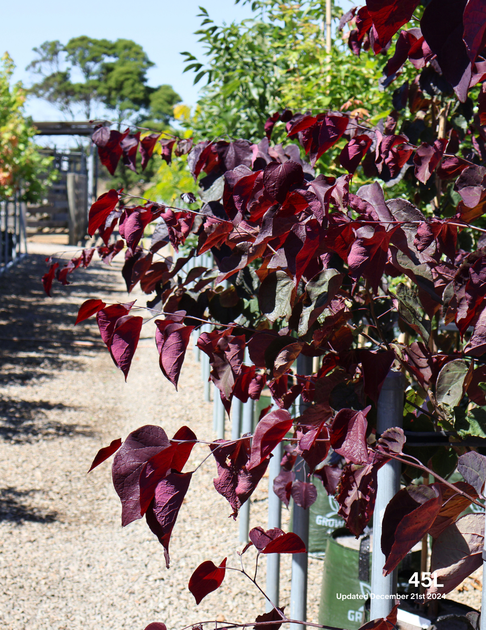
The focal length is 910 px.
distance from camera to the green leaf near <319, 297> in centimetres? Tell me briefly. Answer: 109.4 cm from the camera.
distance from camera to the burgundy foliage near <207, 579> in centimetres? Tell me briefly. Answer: 98.7 cm from the camera.
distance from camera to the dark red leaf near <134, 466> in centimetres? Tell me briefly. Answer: 94.2 cm from the camera.
